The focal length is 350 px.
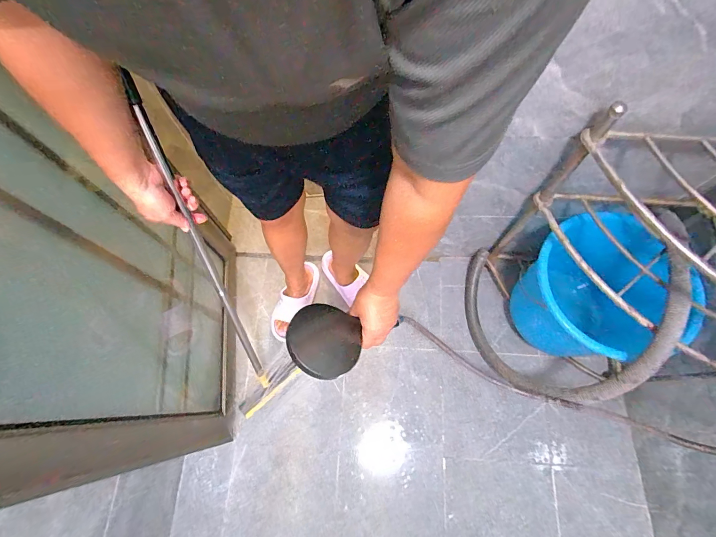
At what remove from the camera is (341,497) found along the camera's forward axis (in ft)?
3.204

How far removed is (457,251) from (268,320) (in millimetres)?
652

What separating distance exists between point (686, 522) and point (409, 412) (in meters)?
0.676

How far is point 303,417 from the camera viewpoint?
1033 millimetres

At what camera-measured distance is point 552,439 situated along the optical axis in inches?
39.68

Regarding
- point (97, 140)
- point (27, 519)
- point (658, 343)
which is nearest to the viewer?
point (97, 140)

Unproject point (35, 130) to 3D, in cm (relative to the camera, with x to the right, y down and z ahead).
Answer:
(-43.2, -18.4, 46.6)

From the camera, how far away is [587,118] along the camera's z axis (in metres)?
0.601

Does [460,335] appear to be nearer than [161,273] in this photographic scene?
No

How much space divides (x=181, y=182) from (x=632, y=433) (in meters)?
1.293

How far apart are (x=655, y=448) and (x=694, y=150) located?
771 mm

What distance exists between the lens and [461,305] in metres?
1.134

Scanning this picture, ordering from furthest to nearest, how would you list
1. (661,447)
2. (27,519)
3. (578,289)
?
(661,447), (578,289), (27,519)

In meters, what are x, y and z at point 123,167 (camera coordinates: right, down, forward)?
(-0.310, -0.134, 0.461)

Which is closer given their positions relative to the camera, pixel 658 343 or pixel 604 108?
pixel 604 108

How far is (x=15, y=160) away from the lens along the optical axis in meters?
0.432

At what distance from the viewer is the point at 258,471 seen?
0.994m

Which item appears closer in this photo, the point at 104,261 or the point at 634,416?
the point at 104,261

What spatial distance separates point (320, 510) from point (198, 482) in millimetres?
351

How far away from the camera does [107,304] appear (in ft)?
1.839

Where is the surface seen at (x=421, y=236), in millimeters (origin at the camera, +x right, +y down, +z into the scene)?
(72, -36, 392)

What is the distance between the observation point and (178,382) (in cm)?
74.0

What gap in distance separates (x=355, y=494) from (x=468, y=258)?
787 mm
